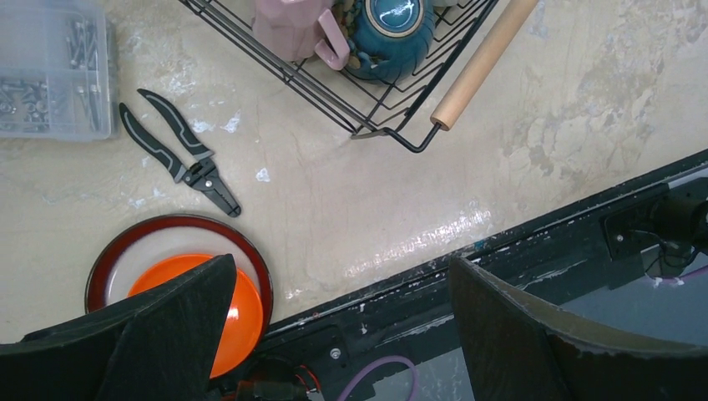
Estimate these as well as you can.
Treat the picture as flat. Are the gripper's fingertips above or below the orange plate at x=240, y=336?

above

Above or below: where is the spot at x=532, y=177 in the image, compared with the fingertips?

above

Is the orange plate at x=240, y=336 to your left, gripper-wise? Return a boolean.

true

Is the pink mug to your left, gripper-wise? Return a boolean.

true

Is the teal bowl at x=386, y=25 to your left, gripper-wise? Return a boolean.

false

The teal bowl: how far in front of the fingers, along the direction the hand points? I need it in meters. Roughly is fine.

0.29 m

